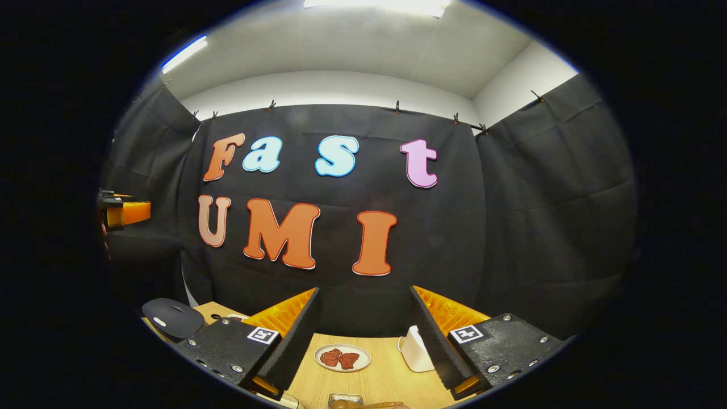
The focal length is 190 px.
[request] Depth estimate for pixel <388, 328>, please.
[reply] 684 millimetres.
[request] Depth estimate for pixel <362, 134>, please.
[reply] 859 millimetres.
[request] Depth estimate for pixel <391, 321>, please.
[reply] 694 millimetres.
[request] Depth estimate for pixel <508, 222>, please.
[reply] 648 millimetres.
[request] Depth estimate for pixel <374, 150>, please.
[reply] 846 millimetres.
[request] Depth estimate for pixel <442, 233>, please.
[reply] 785 millimetres.
